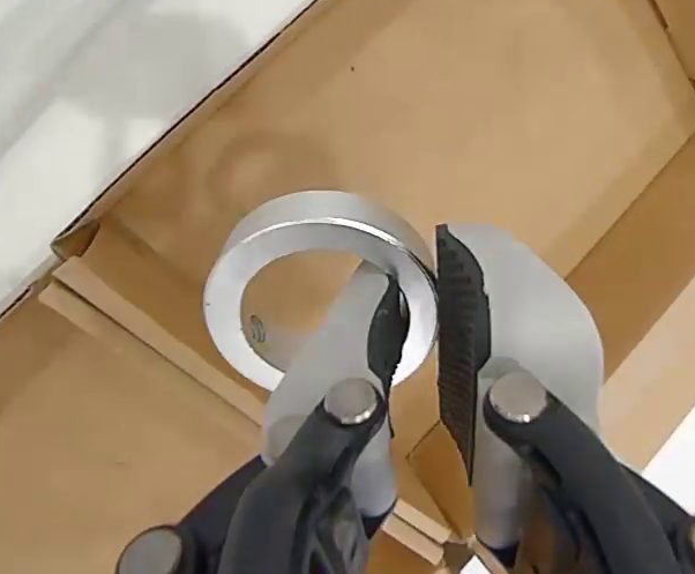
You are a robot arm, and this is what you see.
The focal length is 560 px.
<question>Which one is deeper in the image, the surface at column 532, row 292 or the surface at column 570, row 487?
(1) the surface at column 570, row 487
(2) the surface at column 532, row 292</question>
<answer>2</answer>
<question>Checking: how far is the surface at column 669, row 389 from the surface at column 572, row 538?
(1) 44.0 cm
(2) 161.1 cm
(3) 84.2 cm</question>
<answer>1</answer>
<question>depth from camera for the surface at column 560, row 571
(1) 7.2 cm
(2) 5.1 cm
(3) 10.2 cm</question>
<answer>1</answer>
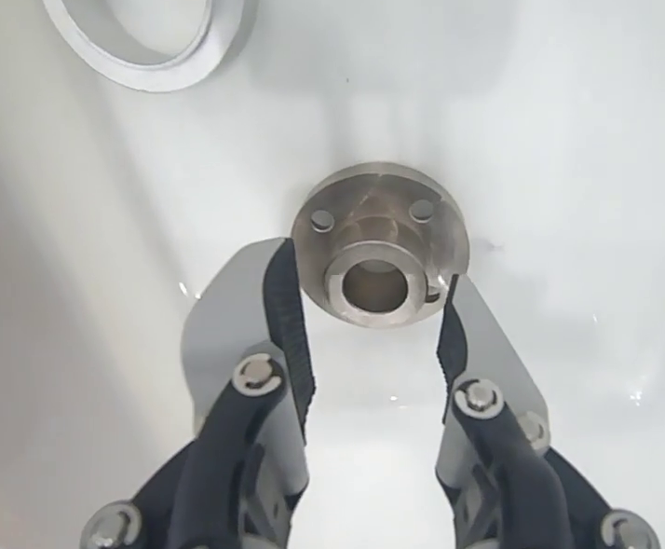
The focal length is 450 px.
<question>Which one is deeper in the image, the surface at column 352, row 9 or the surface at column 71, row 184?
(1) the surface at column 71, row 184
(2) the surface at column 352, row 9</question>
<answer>1</answer>
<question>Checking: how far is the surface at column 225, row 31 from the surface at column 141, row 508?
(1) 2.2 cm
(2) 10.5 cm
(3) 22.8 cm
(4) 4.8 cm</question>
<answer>2</answer>
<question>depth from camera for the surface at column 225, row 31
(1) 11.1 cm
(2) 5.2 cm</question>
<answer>1</answer>
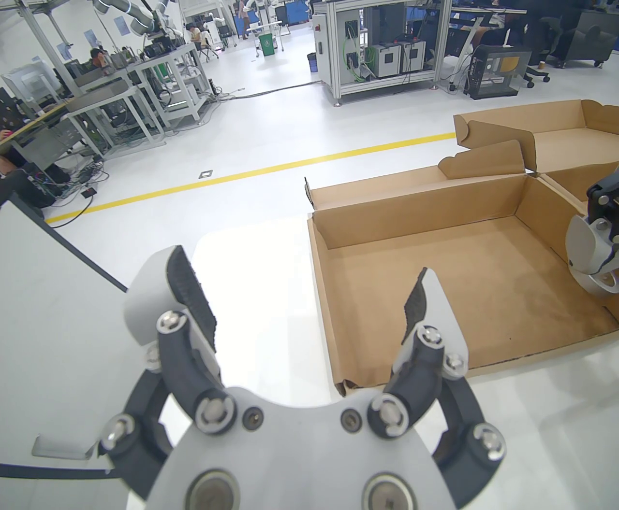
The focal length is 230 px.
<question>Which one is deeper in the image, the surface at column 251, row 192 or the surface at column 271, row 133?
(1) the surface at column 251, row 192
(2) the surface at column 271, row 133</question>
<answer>2</answer>
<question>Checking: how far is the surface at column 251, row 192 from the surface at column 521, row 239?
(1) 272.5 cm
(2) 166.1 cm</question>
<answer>2</answer>
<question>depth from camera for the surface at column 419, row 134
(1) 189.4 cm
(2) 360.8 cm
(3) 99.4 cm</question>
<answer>1</answer>
